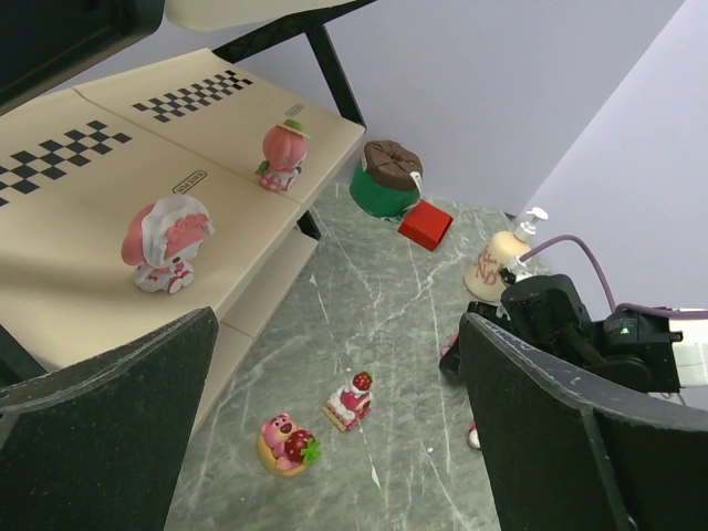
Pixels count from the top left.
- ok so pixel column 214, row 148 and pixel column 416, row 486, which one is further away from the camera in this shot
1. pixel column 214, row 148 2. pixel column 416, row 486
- 2. pixel column 416, row 486
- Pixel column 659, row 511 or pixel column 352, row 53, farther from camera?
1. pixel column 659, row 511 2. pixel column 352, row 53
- 2. pixel column 352, row 53
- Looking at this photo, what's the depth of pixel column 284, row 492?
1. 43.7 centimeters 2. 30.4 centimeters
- 1. 43.7 centimeters
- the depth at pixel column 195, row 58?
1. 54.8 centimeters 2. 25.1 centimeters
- 1. 54.8 centimeters
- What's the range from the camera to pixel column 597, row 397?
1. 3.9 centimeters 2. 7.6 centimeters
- 2. 7.6 centimeters
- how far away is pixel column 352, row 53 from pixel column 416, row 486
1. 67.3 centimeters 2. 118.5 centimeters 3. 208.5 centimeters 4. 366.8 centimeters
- 1. 67.3 centimeters
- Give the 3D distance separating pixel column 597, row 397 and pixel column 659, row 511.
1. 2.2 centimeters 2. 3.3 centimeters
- 1. 2.2 centimeters
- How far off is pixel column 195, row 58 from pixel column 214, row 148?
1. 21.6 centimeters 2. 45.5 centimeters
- 1. 21.6 centimeters
